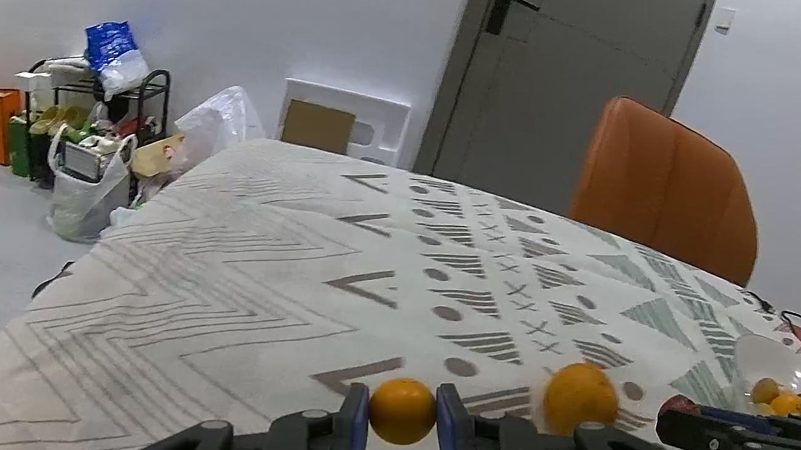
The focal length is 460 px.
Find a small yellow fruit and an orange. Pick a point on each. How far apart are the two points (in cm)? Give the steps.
Small yellow fruit: pixel (579, 392), depth: about 20.7 cm
Orange: pixel (401, 407), depth: about 13.1 cm
Offset across the image: about 8.7 cm
Depth offset = 20.7 - 13.1 = 7.6 cm
Distance = sqrt(offset across the image^2 + depth offset^2) = sqrt(8.7^2 + 7.6^2) = 11.6 cm
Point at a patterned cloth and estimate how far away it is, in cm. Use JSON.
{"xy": [284, 275], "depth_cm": 26.7}
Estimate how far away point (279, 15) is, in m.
1.36
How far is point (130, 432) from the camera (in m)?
0.15
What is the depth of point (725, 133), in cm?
119.3
